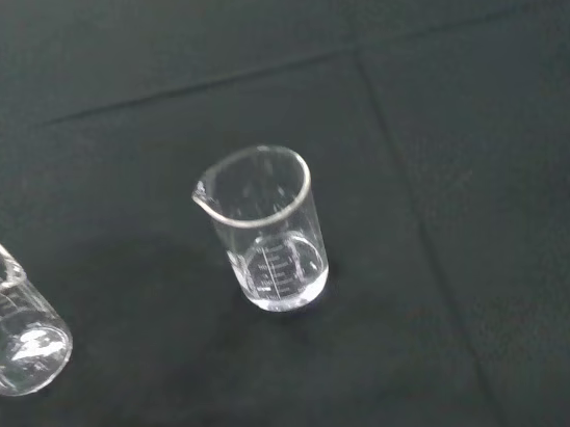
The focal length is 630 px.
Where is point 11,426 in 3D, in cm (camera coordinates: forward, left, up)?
(41.4, 17.7, -13.9)

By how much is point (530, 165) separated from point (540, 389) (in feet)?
0.595

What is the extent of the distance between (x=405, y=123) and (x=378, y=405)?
253 millimetres

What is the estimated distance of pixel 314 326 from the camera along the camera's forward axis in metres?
0.419

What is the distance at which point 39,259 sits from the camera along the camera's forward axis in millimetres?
514

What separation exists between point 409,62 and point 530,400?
33.7cm

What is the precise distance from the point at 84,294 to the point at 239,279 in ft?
0.431

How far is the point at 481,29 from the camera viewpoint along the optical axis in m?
0.604

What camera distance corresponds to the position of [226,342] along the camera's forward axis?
0.425 metres

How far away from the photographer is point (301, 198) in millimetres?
364

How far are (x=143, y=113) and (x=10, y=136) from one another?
13.8 cm

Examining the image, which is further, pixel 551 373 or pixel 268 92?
pixel 268 92

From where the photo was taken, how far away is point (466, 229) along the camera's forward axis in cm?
45.0

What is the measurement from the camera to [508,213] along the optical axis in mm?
452

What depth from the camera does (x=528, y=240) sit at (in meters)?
0.433

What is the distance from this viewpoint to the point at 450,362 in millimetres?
385

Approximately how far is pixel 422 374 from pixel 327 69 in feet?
1.083

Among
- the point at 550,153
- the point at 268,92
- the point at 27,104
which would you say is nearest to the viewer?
the point at 550,153

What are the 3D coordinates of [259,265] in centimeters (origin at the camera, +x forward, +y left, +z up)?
(39.5, 1.6, -3.2)

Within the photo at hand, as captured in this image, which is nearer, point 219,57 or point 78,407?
point 78,407

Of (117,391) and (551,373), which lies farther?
(117,391)

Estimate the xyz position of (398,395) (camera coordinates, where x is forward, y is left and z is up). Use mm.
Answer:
(377, -67, -107)

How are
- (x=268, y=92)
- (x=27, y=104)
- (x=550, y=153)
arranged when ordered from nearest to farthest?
(x=550, y=153) → (x=268, y=92) → (x=27, y=104)
